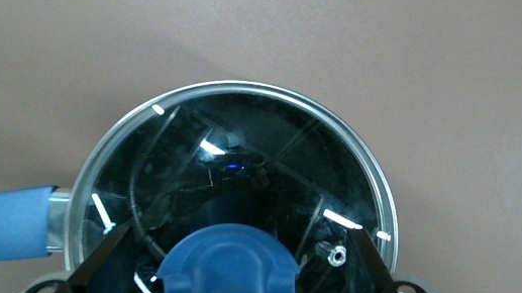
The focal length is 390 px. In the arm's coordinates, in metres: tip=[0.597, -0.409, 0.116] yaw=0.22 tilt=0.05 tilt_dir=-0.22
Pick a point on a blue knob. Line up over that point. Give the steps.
Blue knob: pixel (227, 277)
Spot straight below the gripper: (241, 238)
Gap right in the image: about -0.006 m
Gap up in the image: about -0.011 m
Image right, in the arm's axes = (cos(yaw), sin(yaw)) = (cos(0.22), sin(0.22)) = (0.976, 0.218)
Image up, in the arm's axes = (-sin(yaw), cos(yaw)) = (-0.218, 0.976)
Move = gap right * image right + gap up * image up = -0.006 * (0.976, 0.218) + (-0.011) * (-0.218, 0.976) = (-0.003, -0.012) m
New position = tip + move = (0.597, -0.409) + (-0.003, -0.012) = (0.594, -0.421) m
Distance to move = sqrt((-0.003)^2 + (-0.012)^2) = 0.012 m
Lined up before moving (within 0.02 m)? 0.012 < 0.02, so yes
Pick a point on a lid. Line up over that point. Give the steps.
Lid: pixel (225, 152)
Spot straight below the gripper: (241, 238)
Gap right in the image: about -0.008 m
Gap up in the image: about 0.023 m
Image right, in the arm's axes = (cos(yaw), sin(yaw)) = (cos(0.22), sin(0.22)) = (0.976, 0.218)
Image up, in the arm's axes = (-sin(yaw), cos(yaw)) = (-0.218, 0.976)
Move = gap right * image right + gap up * image up = -0.008 * (0.976, 0.218) + 0.023 * (-0.218, 0.976) = (-0.013, 0.021) m
New position = tip + move = (0.597, -0.409) + (-0.013, 0.021) = (0.584, -0.388) m
Distance to move = sqrt((-0.013)^2 + 0.021^2) = 0.025 m
Lined up before moving (within 0.02 m)? 0.025 >= 0.02, so no
